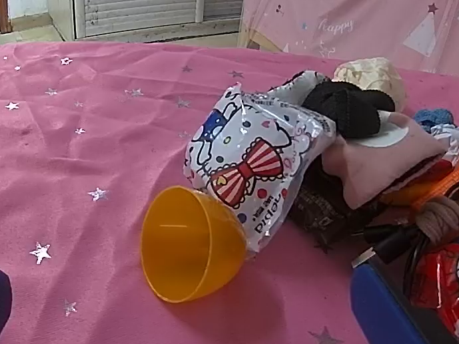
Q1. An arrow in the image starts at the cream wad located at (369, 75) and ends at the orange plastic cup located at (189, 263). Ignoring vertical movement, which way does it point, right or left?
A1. left

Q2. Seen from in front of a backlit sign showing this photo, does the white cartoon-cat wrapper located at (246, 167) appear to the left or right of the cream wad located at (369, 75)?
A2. left

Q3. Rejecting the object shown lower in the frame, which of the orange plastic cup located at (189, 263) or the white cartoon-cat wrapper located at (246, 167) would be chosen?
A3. the white cartoon-cat wrapper

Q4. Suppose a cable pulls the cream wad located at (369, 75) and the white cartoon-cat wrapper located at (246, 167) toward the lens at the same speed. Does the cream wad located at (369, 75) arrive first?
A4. no

